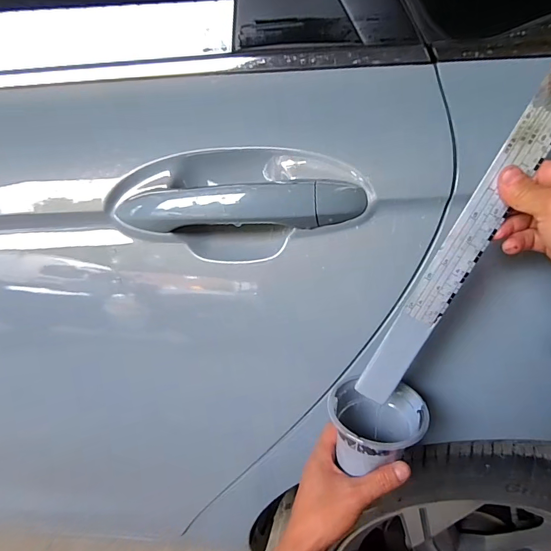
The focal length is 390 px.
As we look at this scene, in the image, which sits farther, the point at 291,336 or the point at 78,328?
the point at 291,336

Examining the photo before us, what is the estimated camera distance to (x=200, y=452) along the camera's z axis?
139.7 cm

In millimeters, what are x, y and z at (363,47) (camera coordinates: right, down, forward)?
(92, -229, 418)

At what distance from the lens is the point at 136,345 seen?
1383 millimetres

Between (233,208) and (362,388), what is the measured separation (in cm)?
20.7

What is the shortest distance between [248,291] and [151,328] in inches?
14.21

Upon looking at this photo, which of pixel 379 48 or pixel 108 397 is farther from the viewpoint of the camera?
pixel 108 397

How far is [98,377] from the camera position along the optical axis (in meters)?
1.32

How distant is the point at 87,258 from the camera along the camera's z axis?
48.35 inches

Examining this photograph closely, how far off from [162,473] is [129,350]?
44.1 cm

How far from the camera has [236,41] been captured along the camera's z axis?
45.1 cm

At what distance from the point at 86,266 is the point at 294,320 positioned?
700 mm

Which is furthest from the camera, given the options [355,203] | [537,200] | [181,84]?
[181,84]

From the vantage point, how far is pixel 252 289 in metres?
1.50

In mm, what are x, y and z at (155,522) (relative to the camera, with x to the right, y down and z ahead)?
(-394, 817, 1274)

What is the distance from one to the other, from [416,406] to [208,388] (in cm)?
120.0

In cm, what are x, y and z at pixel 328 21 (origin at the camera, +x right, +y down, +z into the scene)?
(5.7, -25.7, 42.7)

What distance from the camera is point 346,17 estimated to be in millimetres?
423

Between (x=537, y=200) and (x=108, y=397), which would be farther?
(x=108, y=397)

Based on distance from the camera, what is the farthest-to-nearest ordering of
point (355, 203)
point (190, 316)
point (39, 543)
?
1. point (190, 316)
2. point (39, 543)
3. point (355, 203)

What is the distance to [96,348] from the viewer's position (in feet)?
4.33

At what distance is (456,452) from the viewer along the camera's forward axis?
19.31 inches

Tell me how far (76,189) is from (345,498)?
15.76 inches
